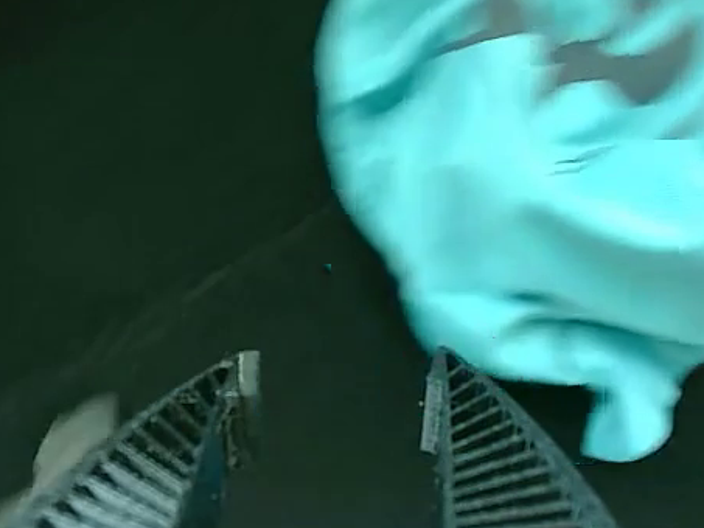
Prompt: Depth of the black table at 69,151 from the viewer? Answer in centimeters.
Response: 30.1 centimetres

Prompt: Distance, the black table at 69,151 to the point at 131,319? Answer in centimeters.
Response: 7.7 centimetres

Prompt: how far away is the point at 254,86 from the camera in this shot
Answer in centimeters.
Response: 29.5 centimetres

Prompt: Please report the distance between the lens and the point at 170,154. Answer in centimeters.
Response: 29.8 centimetres

